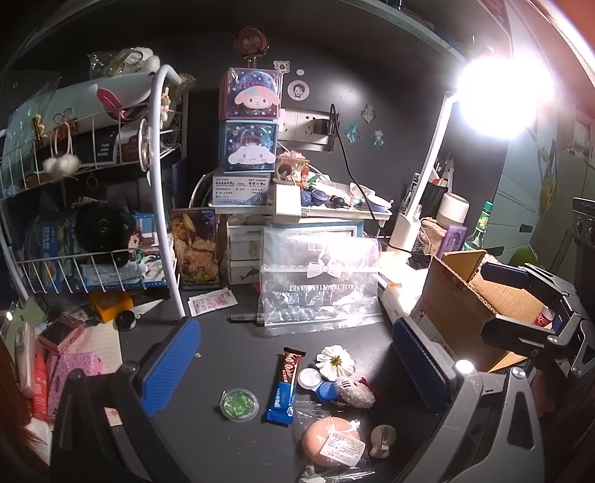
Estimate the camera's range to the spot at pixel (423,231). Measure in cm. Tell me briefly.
Approximately 59.2 centimeters.
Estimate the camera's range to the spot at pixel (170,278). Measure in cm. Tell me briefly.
Approximately 27.4 centimeters.
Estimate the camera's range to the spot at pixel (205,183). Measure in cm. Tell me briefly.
Approximately 34.6 centimeters.
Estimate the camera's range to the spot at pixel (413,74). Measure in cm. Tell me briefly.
Approximately 43.6 centimeters.
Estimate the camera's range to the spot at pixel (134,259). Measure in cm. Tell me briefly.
Approximately 27.3 centimeters.
